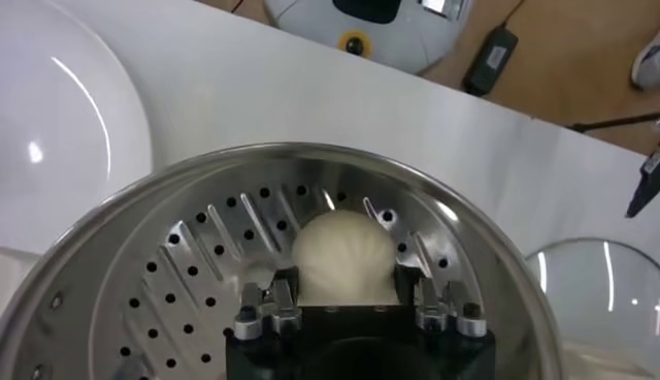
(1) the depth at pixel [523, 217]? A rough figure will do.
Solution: 41 cm
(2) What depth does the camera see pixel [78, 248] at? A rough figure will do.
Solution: 16 cm
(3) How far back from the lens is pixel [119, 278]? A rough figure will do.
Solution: 22 cm
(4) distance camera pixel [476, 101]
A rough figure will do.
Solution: 39 cm
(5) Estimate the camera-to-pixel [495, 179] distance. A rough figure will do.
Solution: 40 cm
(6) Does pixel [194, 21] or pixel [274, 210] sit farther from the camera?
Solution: pixel [194, 21]
